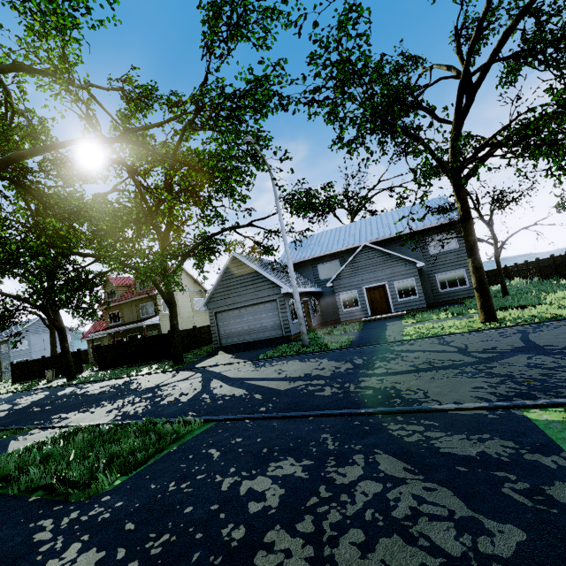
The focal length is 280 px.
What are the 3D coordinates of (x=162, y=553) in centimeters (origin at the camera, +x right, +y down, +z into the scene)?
(-109, 244, 255)

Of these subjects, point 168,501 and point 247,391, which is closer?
point 168,501

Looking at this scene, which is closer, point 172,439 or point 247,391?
point 172,439

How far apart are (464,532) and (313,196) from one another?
57.6ft

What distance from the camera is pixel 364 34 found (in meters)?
6.54

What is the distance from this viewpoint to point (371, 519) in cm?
247

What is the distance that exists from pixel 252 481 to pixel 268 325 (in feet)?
50.0

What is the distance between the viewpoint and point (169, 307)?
18.3 m

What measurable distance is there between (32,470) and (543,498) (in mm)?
6811

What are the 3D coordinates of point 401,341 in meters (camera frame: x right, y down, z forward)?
(4.72, 2.35, 11.31)

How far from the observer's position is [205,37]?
11.7m

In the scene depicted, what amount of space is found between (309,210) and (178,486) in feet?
57.8

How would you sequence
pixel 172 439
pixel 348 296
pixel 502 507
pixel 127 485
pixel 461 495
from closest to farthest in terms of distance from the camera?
pixel 502 507 < pixel 461 495 < pixel 127 485 < pixel 172 439 < pixel 348 296

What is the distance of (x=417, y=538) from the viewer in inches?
86.4

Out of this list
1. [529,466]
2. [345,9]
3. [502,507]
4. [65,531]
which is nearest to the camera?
[502,507]

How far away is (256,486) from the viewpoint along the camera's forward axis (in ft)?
10.8

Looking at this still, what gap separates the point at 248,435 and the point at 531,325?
33.4ft

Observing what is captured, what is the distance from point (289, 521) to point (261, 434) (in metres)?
2.33

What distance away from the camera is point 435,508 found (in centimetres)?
247

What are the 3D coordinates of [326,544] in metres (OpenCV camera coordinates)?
(0.36, 2.13, 2.30)

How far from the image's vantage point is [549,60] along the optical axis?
9.66 meters

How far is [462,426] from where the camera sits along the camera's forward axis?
12.7 ft

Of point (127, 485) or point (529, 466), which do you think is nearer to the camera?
point (529, 466)
